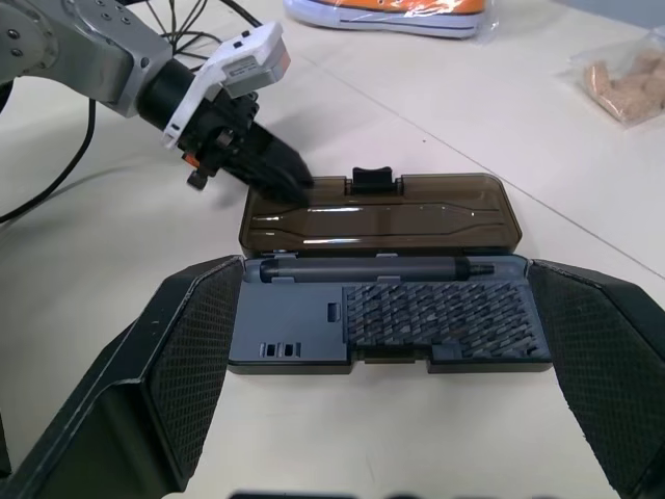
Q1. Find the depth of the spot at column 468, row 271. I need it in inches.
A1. In camera coordinates, the spot at column 468, row 271 has a depth of 10.7 inches.

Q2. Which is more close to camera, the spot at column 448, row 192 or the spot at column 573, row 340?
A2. Checking the spot at column 448, row 192 against the spot at column 573, row 340, the one with less depth is the spot at column 573, row 340.

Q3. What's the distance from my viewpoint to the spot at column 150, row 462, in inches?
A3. Seen from the camera, the spot at column 150, row 462 lies at a depth of 2.5 inches.

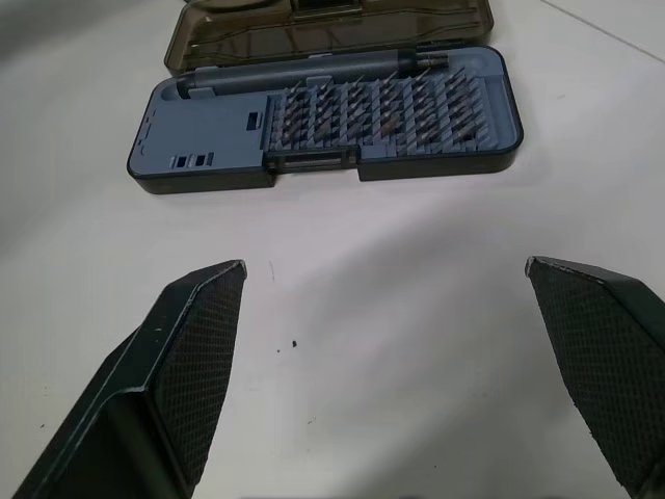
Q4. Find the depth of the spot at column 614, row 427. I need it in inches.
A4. In camera coordinates, the spot at column 614, row 427 has a depth of 2.8 inches.

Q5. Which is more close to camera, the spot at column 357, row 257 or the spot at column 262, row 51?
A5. Checking the spot at column 357, row 257 against the spot at column 262, row 51, the one with less depth is the spot at column 357, row 257.

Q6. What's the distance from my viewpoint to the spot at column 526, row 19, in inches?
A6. Seen from the camera, the spot at column 526, row 19 lies at a depth of 10.0 inches.

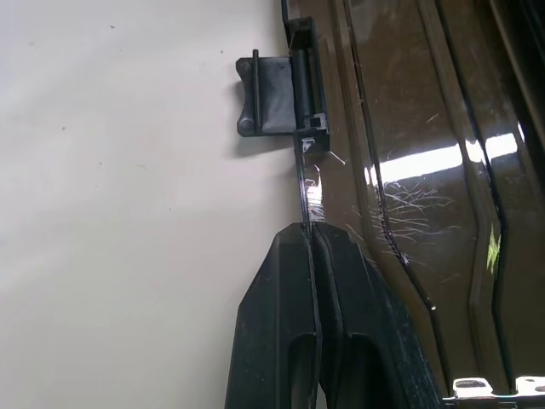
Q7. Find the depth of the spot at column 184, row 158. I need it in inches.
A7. In camera coordinates, the spot at column 184, row 158 has a depth of 4.7 inches.

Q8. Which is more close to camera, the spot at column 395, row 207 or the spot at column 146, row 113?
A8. Checking the spot at column 395, row 207 against the spot at column 146, row 113, the one with less depth is the spot at column 395, row 207.

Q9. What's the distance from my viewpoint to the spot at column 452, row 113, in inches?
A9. Seen from the camera, the spot at column 452, row 113 lies at a depth of 4.4 inches.

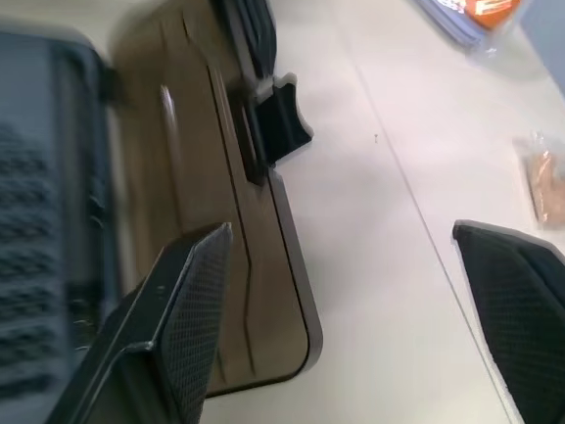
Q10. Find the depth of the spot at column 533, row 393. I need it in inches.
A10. In camera coordinates, the spot at column 533, row 393 has a depth of 2.7 inches.

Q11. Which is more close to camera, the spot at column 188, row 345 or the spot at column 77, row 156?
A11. Checking the spot at column 188, row 345 against the spot at column 77, row 156, the one with less depth is the spot at column 188, row 345.

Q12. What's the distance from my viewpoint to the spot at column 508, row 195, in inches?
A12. Seen from the camera, the spot at column 508, row 195 lies at a depth of 15.4 inches.

